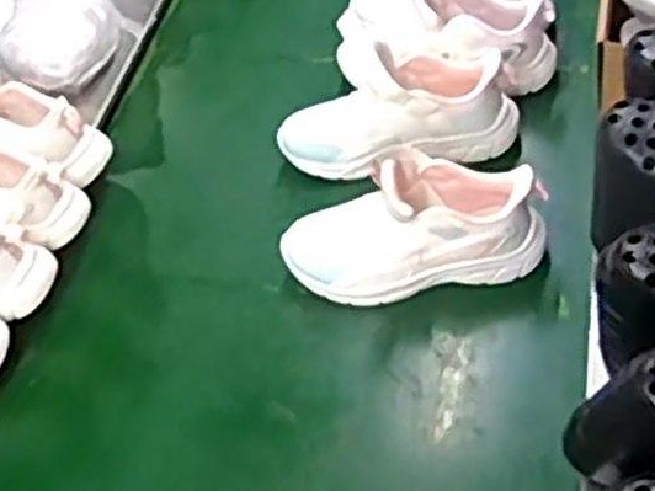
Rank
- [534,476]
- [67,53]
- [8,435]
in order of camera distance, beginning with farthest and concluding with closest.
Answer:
[67,53] → [8,435] → [534,476]

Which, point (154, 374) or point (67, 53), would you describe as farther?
point (67, 53)

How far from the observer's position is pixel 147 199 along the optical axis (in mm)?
1072

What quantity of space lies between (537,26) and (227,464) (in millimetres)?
576

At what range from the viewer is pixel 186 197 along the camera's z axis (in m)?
1.06

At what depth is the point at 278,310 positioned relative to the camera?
0.94 meters

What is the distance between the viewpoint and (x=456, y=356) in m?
0.88

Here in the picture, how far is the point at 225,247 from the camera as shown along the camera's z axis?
1004 millimetres

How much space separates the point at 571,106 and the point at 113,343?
56.1cm

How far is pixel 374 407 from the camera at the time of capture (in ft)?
2.80

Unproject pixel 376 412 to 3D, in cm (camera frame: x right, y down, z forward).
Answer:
(4.5, 15.1, 85.0)

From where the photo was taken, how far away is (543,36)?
104.1 cm

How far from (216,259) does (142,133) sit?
223 mm

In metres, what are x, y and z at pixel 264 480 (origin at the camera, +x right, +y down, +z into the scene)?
(-0.053, 0.201, 0.820)

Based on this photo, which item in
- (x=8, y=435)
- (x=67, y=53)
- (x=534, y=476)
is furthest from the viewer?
(x=67, y=53)

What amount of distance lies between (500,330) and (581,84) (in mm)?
342

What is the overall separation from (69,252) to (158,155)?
0.507 feet

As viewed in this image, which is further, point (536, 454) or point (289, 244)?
point (289, 244)

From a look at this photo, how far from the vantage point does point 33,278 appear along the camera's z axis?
96.4cm

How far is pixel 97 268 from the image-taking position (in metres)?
1.03

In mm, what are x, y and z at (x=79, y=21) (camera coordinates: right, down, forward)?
(-293, -267, 1153)

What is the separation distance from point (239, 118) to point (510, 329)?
0.43m
